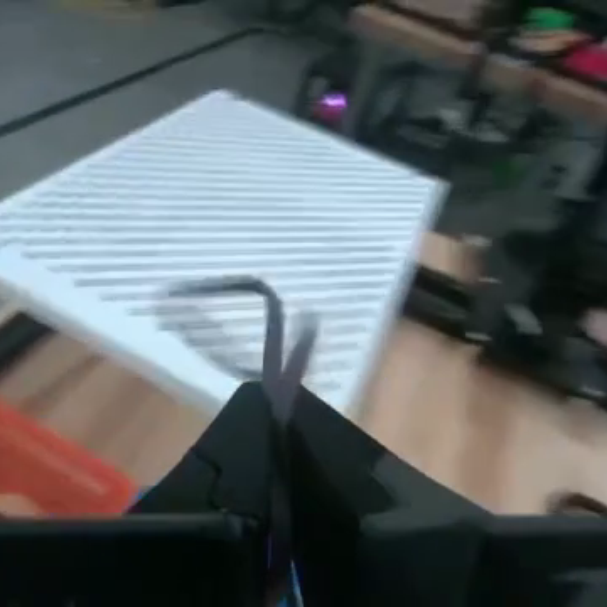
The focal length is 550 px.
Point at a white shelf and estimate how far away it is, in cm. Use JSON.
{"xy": [208, 236], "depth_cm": 32.7}
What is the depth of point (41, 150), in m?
2.303
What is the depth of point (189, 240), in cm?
32.0
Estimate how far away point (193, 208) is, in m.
0.347
